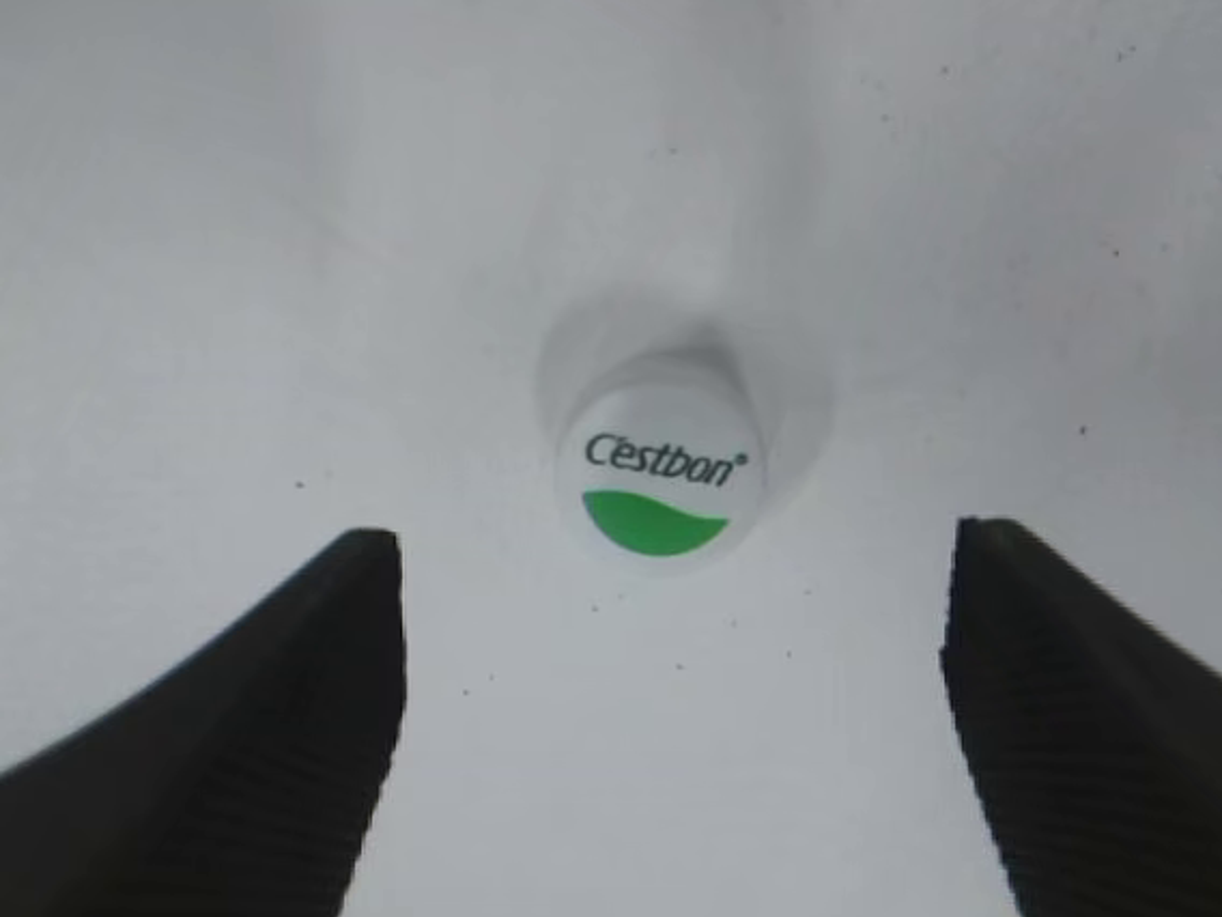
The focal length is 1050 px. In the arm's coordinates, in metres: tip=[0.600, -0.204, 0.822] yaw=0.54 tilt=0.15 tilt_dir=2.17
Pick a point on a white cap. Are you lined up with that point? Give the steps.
White cap: at (661, 455)
Going straight down, the gripper lands at: (680, 506)
Offset right in the picture ≈ -0.003 m
Offset up in the picture ≈ 0.008 m
Picture right, in the arm's axes = (cos(yaw), sin(yaw)) = (cos(0.54), sin(0.54)) = (0.858, 0.514)
Picture up, in the arm's axes = (-sin(yaw), cos(yaw)) = (-0.514, 0.858)
Move = offset right * picture right + offset up * picture up = -0.003 * (0.858, 0.514) + 0.008 * (-0.514, 0.858) = (-0.007, 0.005) m
New position = tip + move = (0.600, -0.204) + (-0.007, 0.005) = (0.593, -0.199) m
Length of the move = sqrt((-0.007)^2 + 0.005^2) = 0.009 m
Lined up (within 0.02 m)? 0.009 < 0.02, so yes
